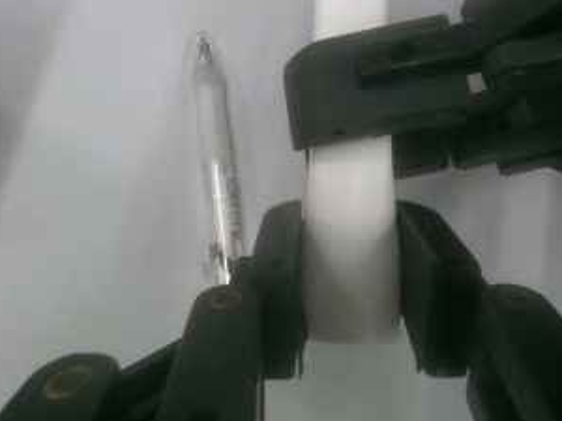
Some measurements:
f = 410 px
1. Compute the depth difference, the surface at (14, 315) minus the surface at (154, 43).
-2.3 cm
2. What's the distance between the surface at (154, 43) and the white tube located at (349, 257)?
12.8 cm
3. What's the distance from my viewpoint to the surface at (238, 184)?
16.1 cm
